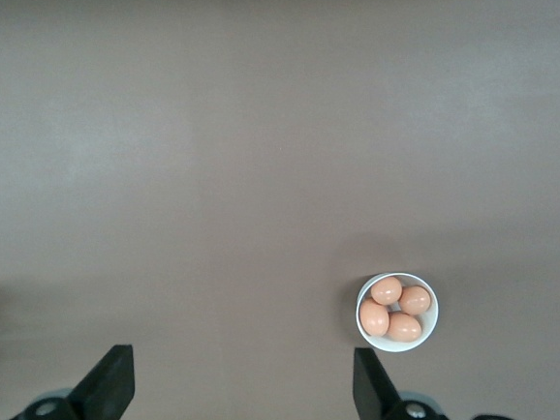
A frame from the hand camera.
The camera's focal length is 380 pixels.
the bowl near column 427, row 319 to the egg near column 373, row 315 straight line ... 9 cm
the egg near column 373, row 315 real width ... 4 cm
lens-to-egg near column 373, row 315 distance ... 54 cm
